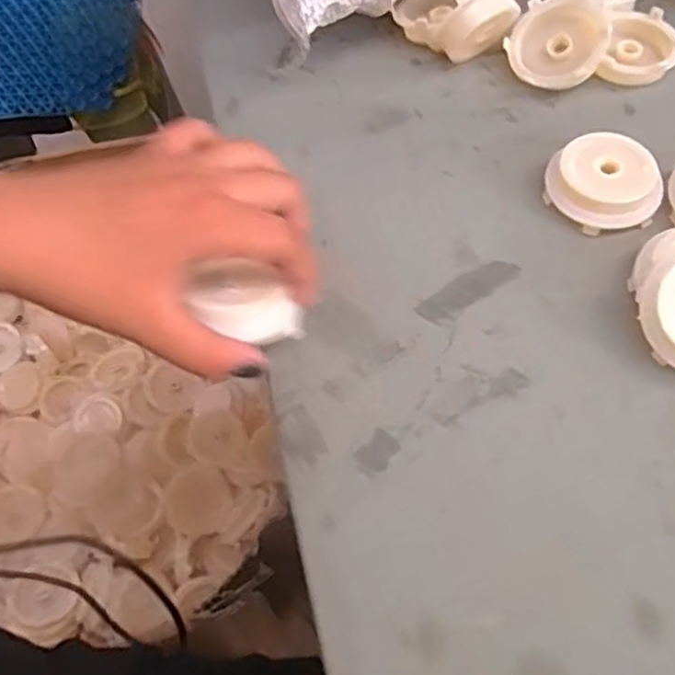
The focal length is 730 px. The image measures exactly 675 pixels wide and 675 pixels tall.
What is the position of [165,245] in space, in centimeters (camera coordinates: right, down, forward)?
(-6.6, -3.6, 28.4)

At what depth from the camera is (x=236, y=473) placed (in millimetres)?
734

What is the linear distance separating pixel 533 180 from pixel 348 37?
16.2 centimetres

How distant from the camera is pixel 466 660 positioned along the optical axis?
26.7 cm

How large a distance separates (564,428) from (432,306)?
8.2 cm

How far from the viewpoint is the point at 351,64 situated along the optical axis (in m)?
0.434

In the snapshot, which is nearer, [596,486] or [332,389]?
[596,486]

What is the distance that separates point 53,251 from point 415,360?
0.511 feet

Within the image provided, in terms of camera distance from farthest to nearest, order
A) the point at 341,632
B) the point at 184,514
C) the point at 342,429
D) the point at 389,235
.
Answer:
1. the point at 184,514
2. the point at 389,235
3. the point at 342,429
4. the point at 341,632

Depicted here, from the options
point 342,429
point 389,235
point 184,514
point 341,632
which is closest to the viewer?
point 341,632

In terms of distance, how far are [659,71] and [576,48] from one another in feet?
0.165

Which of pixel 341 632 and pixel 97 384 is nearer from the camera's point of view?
pixel 341 632

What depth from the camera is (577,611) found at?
0.890 feet

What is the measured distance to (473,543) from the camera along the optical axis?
28.6cm

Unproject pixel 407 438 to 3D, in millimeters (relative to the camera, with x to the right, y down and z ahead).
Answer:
(30, 42, 312)

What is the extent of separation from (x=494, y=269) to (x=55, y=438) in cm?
58.1

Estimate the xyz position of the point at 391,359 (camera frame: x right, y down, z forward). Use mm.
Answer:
(25, 10, 332)

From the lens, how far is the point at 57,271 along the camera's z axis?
0.278m

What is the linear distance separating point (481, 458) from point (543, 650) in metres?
0.073

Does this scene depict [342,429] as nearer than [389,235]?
Yes

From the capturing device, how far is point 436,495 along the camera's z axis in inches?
11.69

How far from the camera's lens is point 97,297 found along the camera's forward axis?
283 millimetres

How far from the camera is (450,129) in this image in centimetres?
40.6
